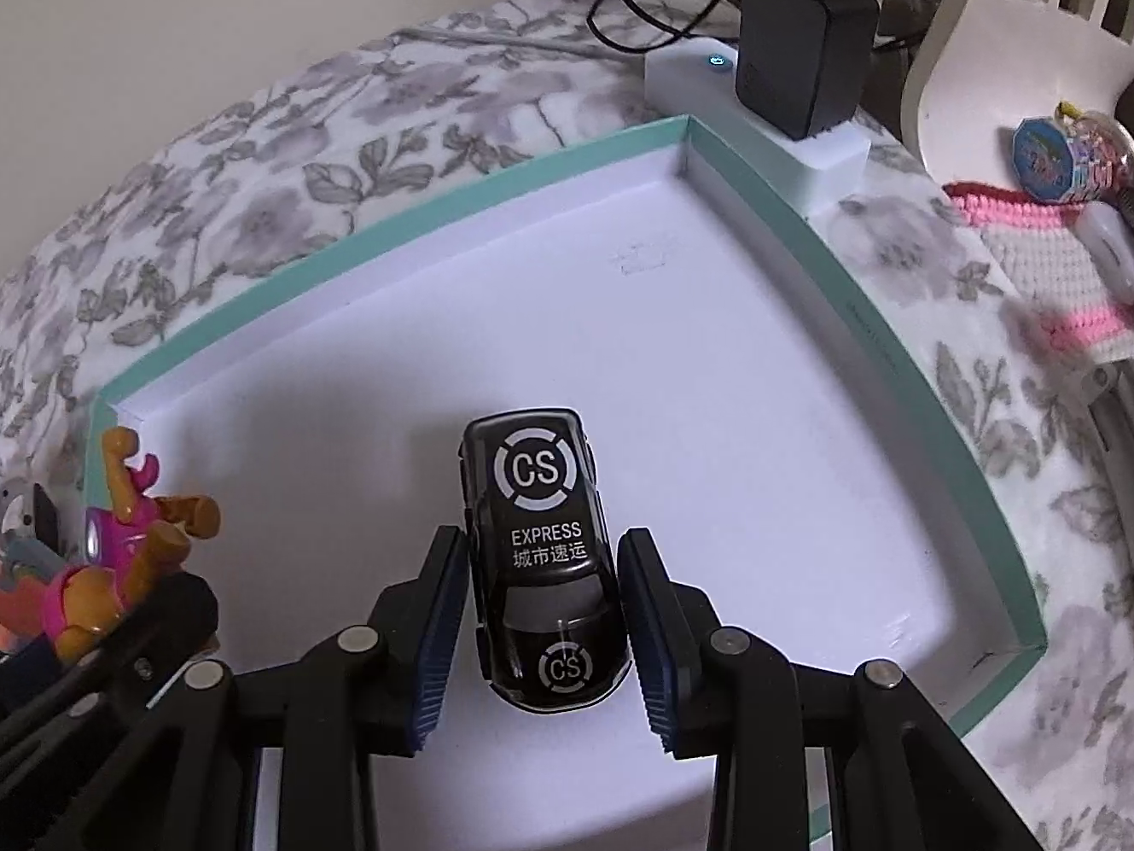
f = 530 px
**Question:** Compared to 6 centimetres, is the black toy car seen at (549, 609) wider?
**Answer:** no

**Question:** Hey, which is nearer the camera, the tray seen at (634, 281) or the black toy car seen at (549, 609)? Tell me briefly.
**Answer:** That would be the black toy car.

**Question:** I want to know how far the black adapter seen at (809, 31) is from the camera. Tell me briefly.
**Answer:** It's 13.0 centimetres away.

